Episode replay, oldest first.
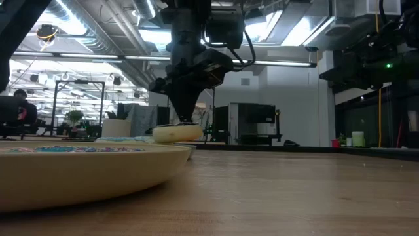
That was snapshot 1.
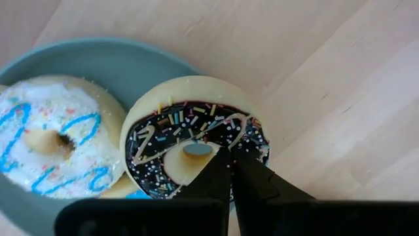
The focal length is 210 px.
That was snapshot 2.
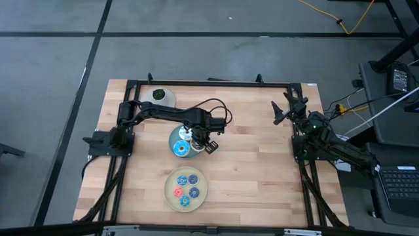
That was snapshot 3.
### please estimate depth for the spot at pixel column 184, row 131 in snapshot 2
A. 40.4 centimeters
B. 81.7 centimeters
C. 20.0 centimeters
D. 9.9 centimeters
D

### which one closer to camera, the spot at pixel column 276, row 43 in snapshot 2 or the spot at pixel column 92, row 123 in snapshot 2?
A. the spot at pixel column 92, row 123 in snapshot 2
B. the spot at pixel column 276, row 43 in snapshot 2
A

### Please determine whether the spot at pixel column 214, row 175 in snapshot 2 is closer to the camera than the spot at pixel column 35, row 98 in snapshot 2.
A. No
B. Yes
B

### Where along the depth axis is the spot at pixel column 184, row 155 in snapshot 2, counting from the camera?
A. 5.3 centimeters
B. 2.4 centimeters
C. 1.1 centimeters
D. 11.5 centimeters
D

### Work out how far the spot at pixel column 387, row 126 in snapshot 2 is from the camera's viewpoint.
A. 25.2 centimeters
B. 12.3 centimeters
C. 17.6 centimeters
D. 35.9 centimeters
C

